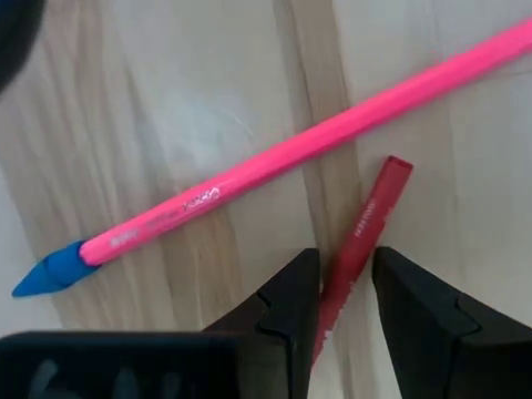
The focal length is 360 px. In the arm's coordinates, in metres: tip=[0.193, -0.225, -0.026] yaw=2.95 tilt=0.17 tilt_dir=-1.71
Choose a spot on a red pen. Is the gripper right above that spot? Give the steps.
Red pen: pixel (379, 205)
Spot straight below the gripper: (350, 266)
Gap right in the image ≈ 0.006 m
Gap up in the image ≈ 0.023 m
Image right, in the arm's axes = (cos(yaw), sin(yaw)) = (cos(2.95), sin(2.95)) = (-0.982, 0.190)
Image up, in the arm's axes = (-sin(yaw), cos(yaw)) = (-0.190, -0.982)
Move = gap right × image right + gap up × image up = 0.006 × (-0.982, 0.190) + 0.023 × (-0.190, -0.982) = (-0.010, -0.021) m
Goal = tip + move = (0.193, -0.225) + (-0.010, -0.021) = (0.183, -0.246) m
Length of the move = √((-0.010)² + (-0.021)²) = 0.023 m
Lined up (within 0.02 m)? 0.023 ≥ 0.02, so no
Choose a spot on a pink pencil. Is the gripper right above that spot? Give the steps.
Pink pencil: pixel (326, 126)
Spot straight below the gripper: (350, 266)
Gap right in the image ≈ -0.007 m
Gap up in the image ≈ 0.041 m
Image right, in the arm's axes = (cos(yaw), sin(yaw)) = (cos(2.95), sin(2.95)) = (-0.982, 0.190)
Image up, in the arm's axes = (-sin(yaw), cos(yaw)) = (-0.190, -0.982)
Move = gap right × image right + gap up × image up = -0.007 × (-0.982, 0.190) + 0.041 × (-0.190, -0.982) = (-0.001, -0.042) m
Goal = tip + move = (0.193, -0.225) + (-0.001, -0.042) = (0.192, -0.267) m
Length of the move = √((-0.001)² + (-0.042)²) = 0.042 m
Lined up (within 0.02 m)? 0.042 ≥ 0.02, so no
